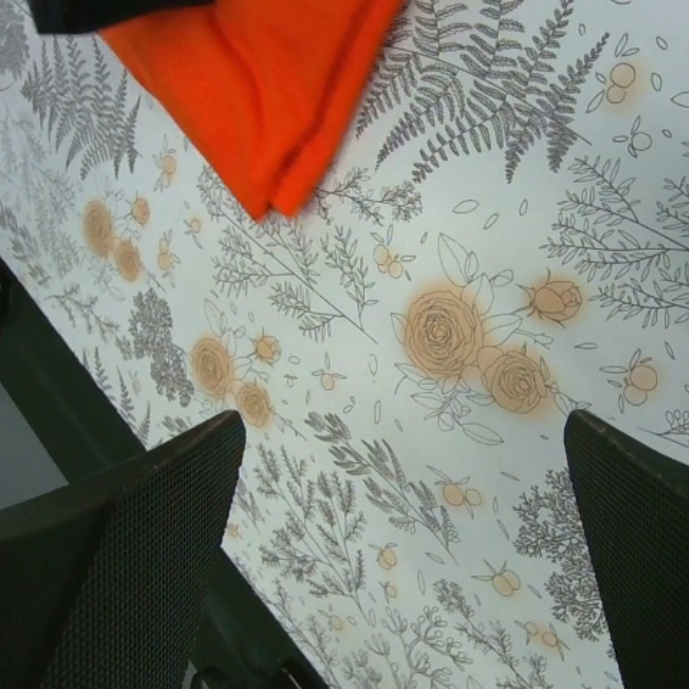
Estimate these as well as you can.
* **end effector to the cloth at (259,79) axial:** 0.19 m
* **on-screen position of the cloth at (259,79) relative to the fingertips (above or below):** above
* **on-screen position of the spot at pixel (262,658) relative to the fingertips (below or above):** below
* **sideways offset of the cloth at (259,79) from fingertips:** 0.07 m to the left
